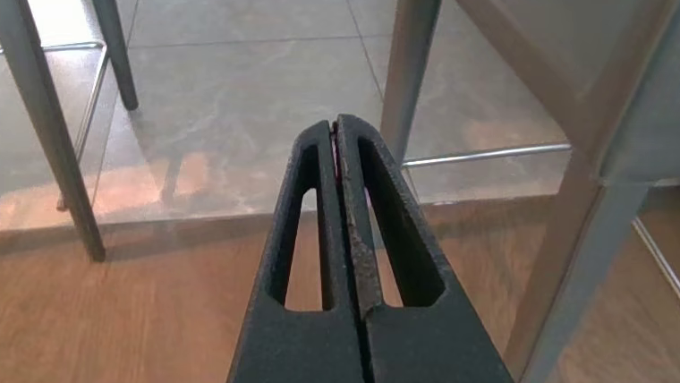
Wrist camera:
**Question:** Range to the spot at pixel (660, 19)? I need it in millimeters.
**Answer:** It's roughly 308 millimeters from the lens.

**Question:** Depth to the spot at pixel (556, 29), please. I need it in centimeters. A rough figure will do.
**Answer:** Roughly 44 centimeters.

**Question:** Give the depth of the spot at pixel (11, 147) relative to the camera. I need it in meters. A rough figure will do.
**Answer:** The camera is 1.13 meters from the spot at pixel (11, 147).

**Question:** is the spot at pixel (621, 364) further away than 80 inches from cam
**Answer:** no

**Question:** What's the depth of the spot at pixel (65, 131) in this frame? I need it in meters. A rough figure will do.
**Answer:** 0.78 meters or so.

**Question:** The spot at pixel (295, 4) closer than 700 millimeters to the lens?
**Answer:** no

